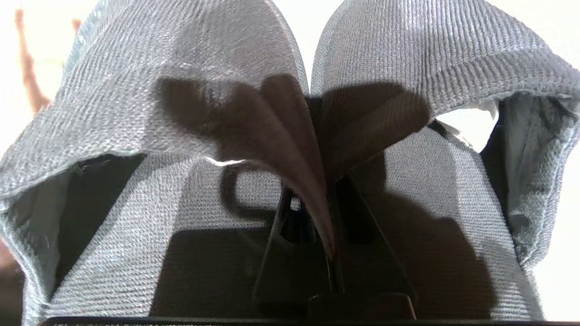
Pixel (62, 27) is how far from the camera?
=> It's 0.404 m away.
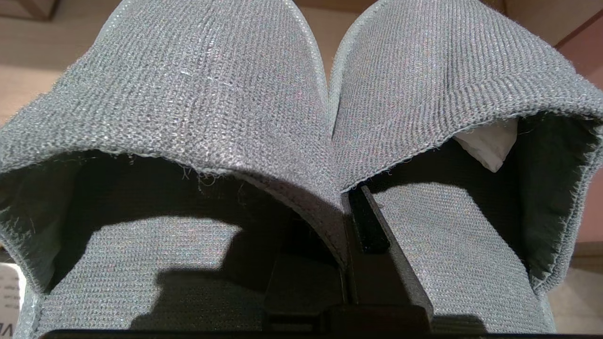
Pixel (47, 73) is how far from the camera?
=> It's 0.682 m away.
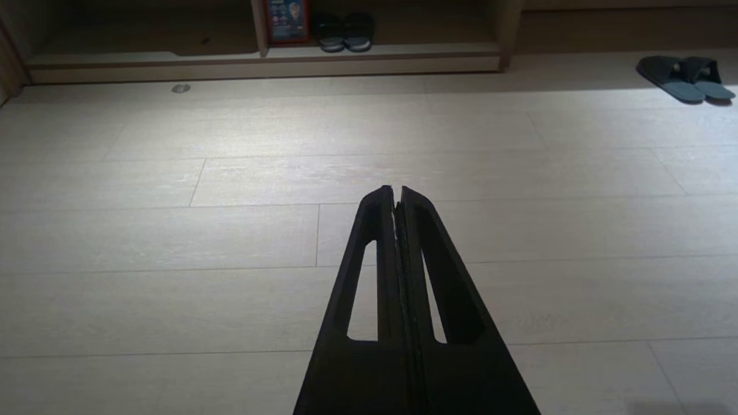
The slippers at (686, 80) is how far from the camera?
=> It's 1.546 m away.
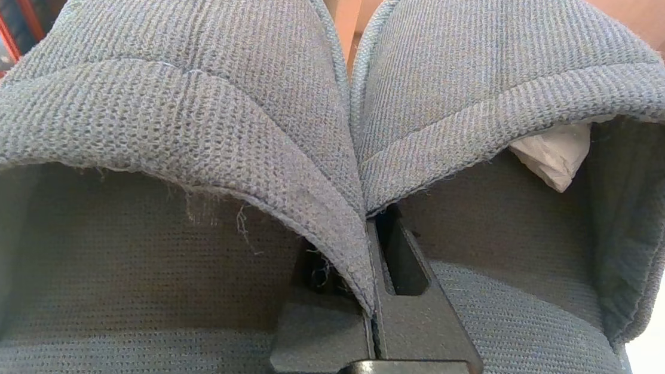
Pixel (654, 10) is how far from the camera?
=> It's 1.258 m away.
